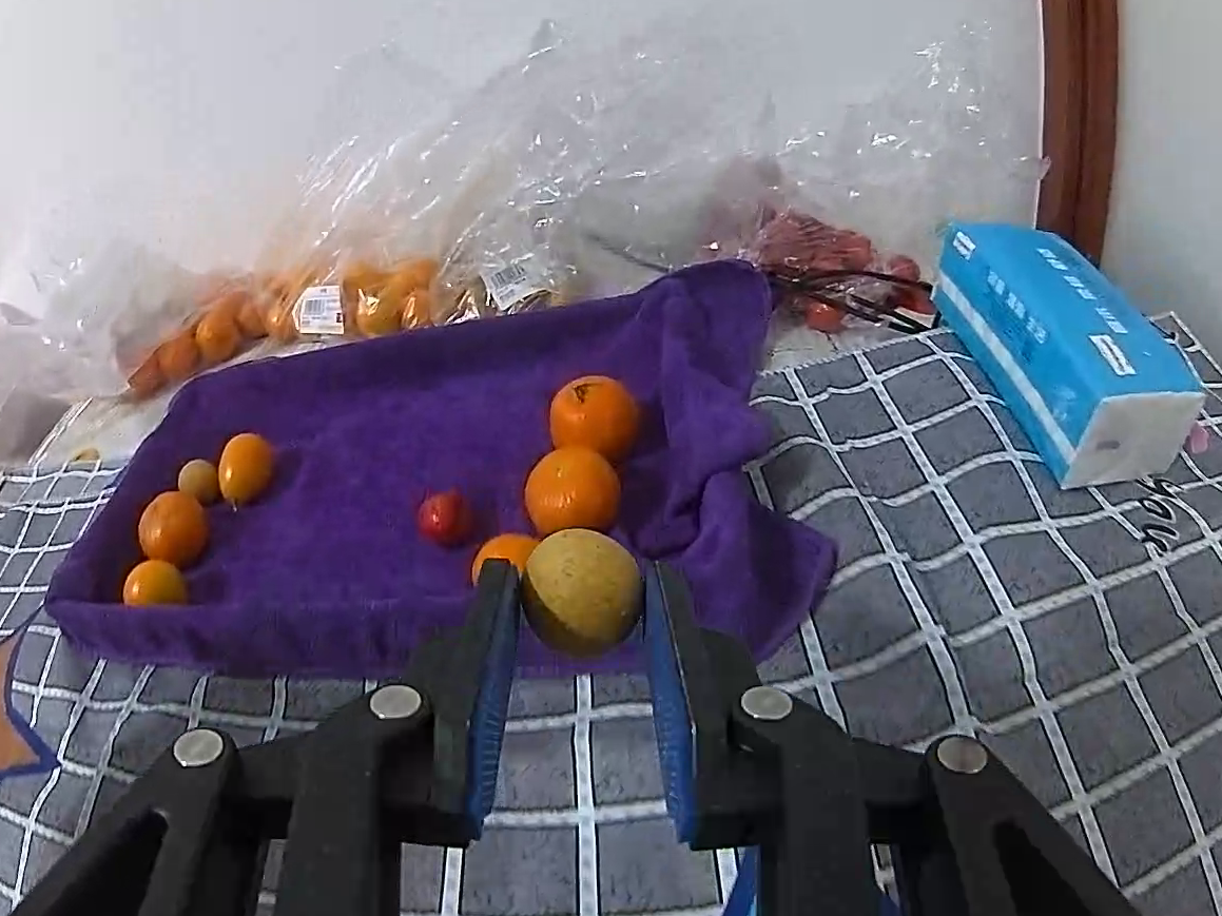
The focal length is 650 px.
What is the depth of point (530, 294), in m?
0.425
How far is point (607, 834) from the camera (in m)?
0.174
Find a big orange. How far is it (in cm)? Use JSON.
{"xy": [570, 486], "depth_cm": 26.1}
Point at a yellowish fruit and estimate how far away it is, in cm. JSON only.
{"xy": [582, 590], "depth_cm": 11.2}
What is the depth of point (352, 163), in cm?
44.1
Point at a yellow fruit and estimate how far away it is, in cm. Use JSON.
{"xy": [249, 456], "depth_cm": 32.6}
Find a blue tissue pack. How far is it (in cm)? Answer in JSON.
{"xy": [1104, 395], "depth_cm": 20.0}
